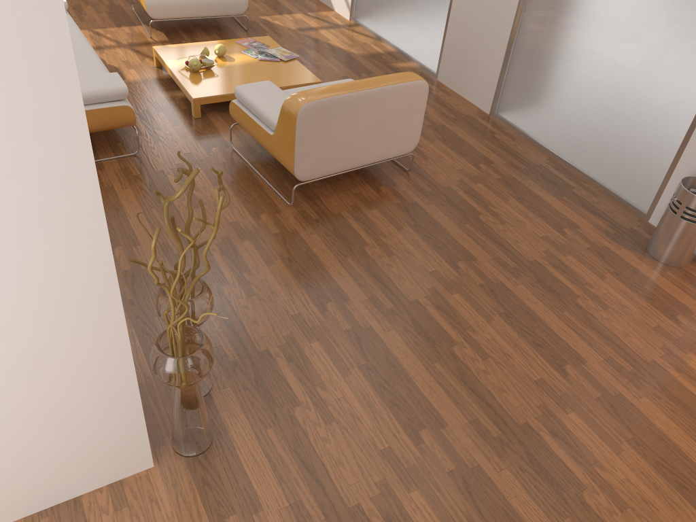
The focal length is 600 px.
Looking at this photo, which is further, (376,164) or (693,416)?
(376,164)

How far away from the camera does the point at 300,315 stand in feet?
9.26

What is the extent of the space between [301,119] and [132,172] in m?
1.18

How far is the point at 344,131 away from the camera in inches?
132

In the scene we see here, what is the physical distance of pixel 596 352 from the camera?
111 inches

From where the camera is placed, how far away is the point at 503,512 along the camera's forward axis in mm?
2151

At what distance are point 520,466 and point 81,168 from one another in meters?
1.86

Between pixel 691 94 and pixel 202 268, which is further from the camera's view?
pixel 691 94

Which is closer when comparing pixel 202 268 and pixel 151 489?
pixel 151 489

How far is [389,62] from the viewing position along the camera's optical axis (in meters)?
5.41

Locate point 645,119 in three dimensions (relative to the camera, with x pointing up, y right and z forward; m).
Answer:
(0.85, 1.78, 3.62)

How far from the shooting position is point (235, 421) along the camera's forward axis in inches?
92.2

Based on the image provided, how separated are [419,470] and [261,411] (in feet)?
2.14

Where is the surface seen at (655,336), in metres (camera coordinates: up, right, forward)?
(-0.37, 1.50, 2.94)

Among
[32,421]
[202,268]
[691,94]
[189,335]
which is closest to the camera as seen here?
[32,421]

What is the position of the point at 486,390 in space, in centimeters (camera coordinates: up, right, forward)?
(-55, 59, 258)

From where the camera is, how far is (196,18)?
17.6ft

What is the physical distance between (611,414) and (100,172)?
303cm

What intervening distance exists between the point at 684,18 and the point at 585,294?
1609mm

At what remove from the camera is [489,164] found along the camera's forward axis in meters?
4.12

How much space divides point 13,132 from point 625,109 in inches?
138

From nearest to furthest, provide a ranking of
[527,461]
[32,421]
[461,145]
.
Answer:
[32,421] → [527,461] → [461,145]

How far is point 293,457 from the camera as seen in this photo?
88.3 inches
